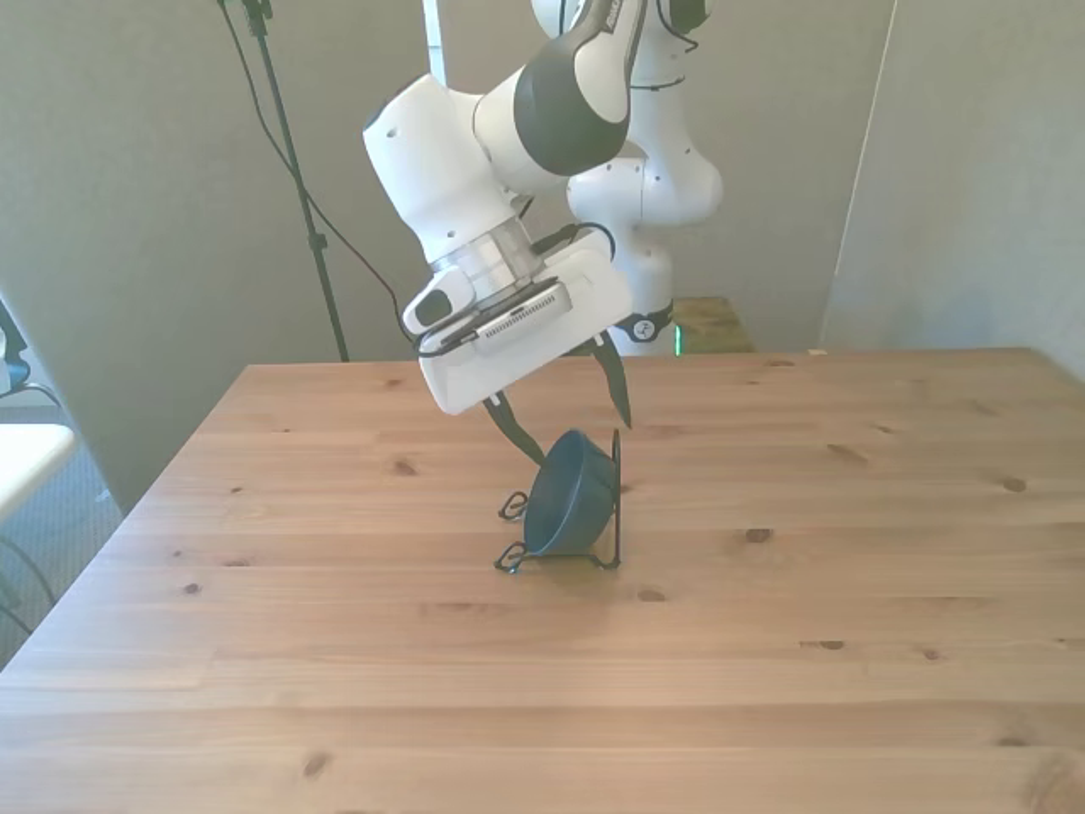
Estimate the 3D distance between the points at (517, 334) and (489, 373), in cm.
4.3
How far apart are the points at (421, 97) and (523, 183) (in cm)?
10.8
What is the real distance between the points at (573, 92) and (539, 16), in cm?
25.5
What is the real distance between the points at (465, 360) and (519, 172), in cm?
16.5
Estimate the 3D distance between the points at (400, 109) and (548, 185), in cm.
13.7
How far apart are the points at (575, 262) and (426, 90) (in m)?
0.179
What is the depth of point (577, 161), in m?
0.525
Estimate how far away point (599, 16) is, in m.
0.542
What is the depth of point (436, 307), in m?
0.554
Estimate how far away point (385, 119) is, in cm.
50.9
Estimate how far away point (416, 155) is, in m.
0.511
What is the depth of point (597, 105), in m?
0.504
